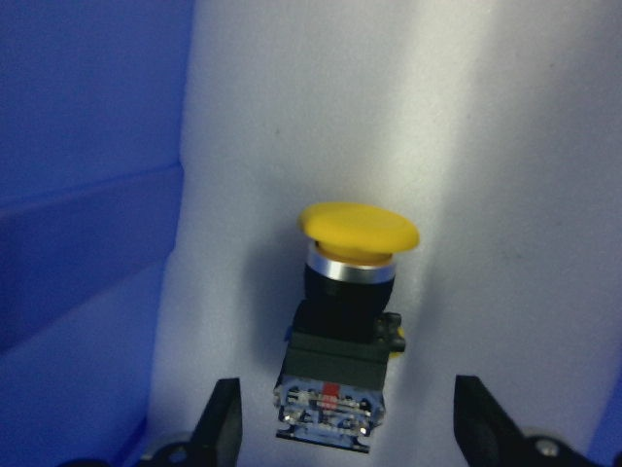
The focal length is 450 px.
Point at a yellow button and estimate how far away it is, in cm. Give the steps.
Position in the image: (363, 233)
Edges: (299, 225), (418, 241)
Size in the image = √((418 - 299)² + (241 - 225)²) = 120 px
Physical size ≈ 4.8 cm
Distance = focal length · physical size / size in the image = 450 · 4.8 / 120 = 18.0 cm
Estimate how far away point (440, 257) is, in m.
0.192
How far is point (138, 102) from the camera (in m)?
0.153
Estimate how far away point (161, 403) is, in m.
0.218
